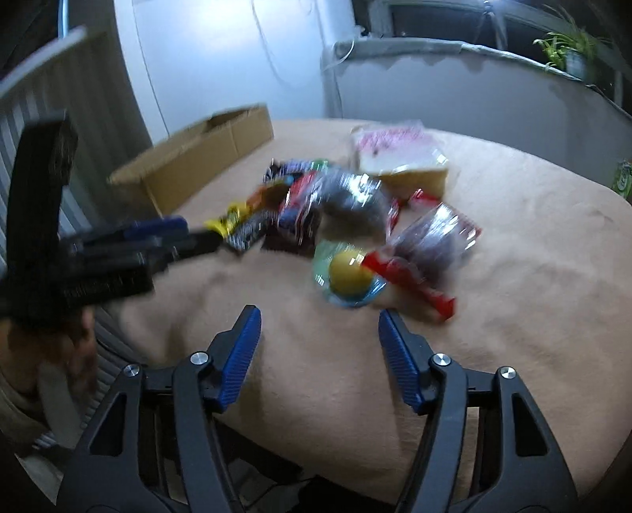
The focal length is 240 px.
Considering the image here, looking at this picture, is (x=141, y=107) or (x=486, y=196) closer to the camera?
(x=486, y=196)

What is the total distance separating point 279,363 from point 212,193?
0.23 meters

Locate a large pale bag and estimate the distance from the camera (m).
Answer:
(399, 152), 0.197 m

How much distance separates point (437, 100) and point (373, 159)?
632mm

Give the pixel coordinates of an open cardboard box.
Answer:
(197, 165)

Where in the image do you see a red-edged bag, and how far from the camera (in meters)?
(433, 241), 0.120 meters

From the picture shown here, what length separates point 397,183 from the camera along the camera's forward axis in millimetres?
186

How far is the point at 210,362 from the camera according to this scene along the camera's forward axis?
7.0cm

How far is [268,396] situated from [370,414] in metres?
0.05

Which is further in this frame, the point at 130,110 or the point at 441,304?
the point at 130,110

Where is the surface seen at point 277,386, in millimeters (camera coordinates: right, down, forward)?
(-19, 67, 105)

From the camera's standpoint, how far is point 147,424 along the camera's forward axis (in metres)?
0.05

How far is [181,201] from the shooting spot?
26.5 cm

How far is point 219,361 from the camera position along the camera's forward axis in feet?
0.24

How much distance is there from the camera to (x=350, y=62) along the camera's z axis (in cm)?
63.5

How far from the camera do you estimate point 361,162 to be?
20.0 cm

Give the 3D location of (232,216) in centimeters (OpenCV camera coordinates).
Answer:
(-7.5, -3.0, 20.7)

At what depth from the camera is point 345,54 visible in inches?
24.06

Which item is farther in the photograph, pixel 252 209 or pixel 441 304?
pixel 252 209

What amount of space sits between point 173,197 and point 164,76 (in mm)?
288
